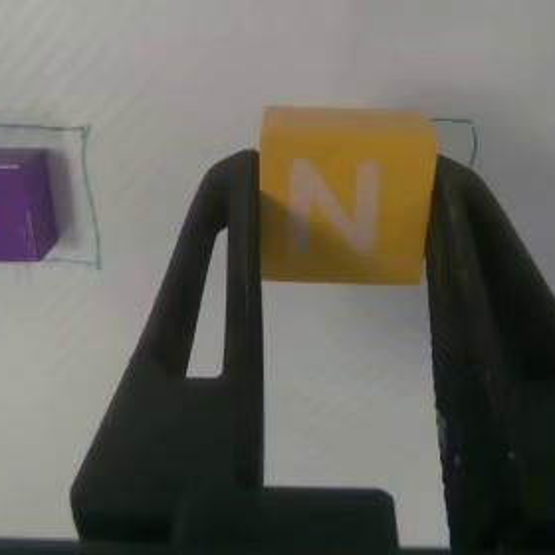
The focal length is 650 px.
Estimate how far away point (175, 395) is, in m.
0.078
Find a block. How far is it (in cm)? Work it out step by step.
Location: (347, 159)
Edge pixels: (345, 282), (349, 110)
Size in the image = √((349 - 345)² + (282 - 110)²) = 172 px
Physical size ≈ 3.2 cm
Depth = focal length × physical size / size in the image = 650 × 3.2 / 172 = 12.1 cm
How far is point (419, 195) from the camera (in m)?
0.115
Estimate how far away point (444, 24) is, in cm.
16.8
